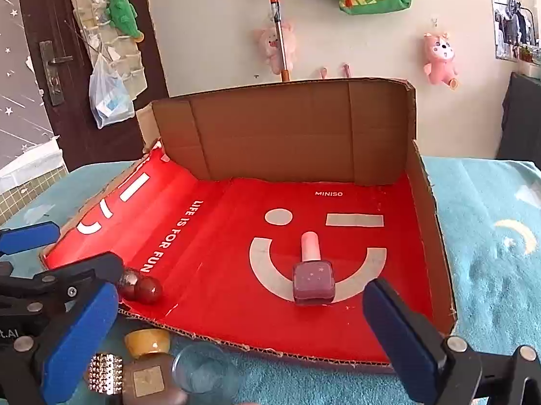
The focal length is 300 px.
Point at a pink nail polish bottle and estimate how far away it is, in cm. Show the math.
Pixel: (312, 275)
Edges: (293, 268), (332, 268)
Size in the image = 332 - 293 = 39 px
Physical size ≈ 3.2 cm
Distance = focal length * physical size / size in the image = 300 * 3.2 / 39 = 24.6 cm
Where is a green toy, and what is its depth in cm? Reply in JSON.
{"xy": [121, 13], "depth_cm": 105.2}
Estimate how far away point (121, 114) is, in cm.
114.3
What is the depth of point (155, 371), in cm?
18.3
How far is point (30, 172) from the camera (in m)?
0.80
